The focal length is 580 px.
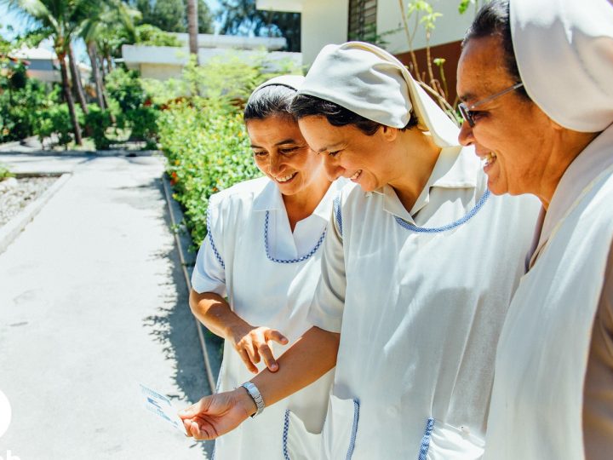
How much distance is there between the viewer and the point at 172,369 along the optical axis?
4.59 metres

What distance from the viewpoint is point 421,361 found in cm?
141

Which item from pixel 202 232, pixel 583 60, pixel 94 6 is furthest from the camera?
pixel 94 6

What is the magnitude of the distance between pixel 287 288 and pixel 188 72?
1477cm

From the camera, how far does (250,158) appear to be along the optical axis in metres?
5.22

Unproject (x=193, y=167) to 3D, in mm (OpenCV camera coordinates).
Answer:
(-1253, -695, 6527)

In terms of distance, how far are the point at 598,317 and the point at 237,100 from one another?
43.3ft

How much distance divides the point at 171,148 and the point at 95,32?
1932 cm

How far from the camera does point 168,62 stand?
28.6m

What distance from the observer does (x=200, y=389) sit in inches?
167

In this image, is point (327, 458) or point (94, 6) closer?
point (327, 458)

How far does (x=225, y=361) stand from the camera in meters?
2.20

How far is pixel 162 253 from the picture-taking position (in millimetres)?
8045

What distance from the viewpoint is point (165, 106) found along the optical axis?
75.9 ft

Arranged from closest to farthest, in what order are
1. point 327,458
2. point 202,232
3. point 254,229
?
point 327,458
point 254,229
point 202,232

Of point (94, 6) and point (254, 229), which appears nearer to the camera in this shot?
point (254, 229)

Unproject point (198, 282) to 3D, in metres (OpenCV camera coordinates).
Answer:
(-0.40, 0.20, 2.19)

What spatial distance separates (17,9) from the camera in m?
23.5

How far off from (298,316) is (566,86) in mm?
1249

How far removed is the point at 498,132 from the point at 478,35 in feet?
0.62

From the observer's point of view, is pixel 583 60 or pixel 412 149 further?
pixel 412 149

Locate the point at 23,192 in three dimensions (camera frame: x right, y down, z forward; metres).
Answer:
(-6.30, -0.82, 13.15)

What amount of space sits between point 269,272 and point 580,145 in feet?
3.93
